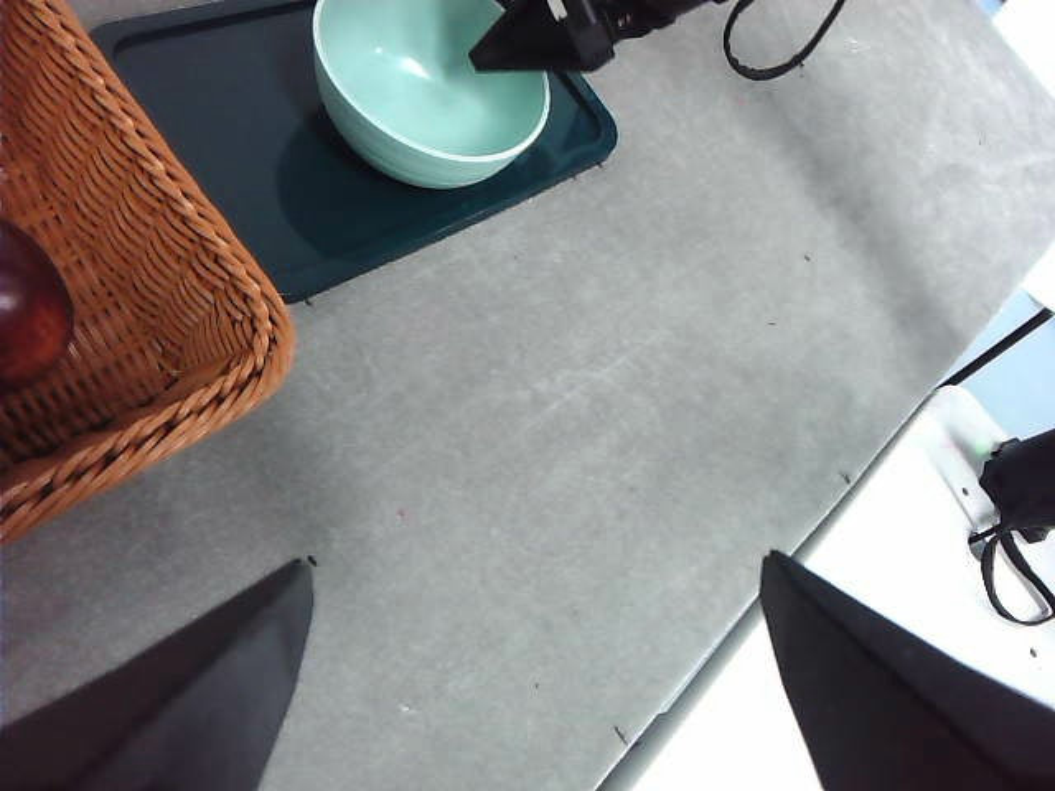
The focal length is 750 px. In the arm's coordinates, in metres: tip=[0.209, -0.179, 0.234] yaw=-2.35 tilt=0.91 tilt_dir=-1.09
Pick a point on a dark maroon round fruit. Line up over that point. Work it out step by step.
Dark maroon round fruit: pixel (25, 312)
Going straight down, the gripper lands at: (346, 711)
Offset right in the picture ≈ -0.129 m
Offset up in the picture ≈ 0.110 m
Picture right, in the arm's axes = (cos(yaw), sin(yaw)) = (cos(-2.35), sin(-2.35)) = (-0.703, -0.711)
Picture up, in the arm's axes = (-sin(yaw), cos(yaw)) = (0.711, -0.703)
Move = offset right * picture right + offset up * picture up = -0.129 * (-0.703, -0.711) + 0.110 * (0.711, -0.703) = (0.169, 0.014) m
New position = tip + move = (0.209, -0.179) + (0.169, 0.014) = (0.378, -0.165) m
Length of the move = sqrt(0.169^2 + 0.014^2) = 0.170 m
Lined up to begin with (within 0.02 m)? 0.170 >= 0.02, so no
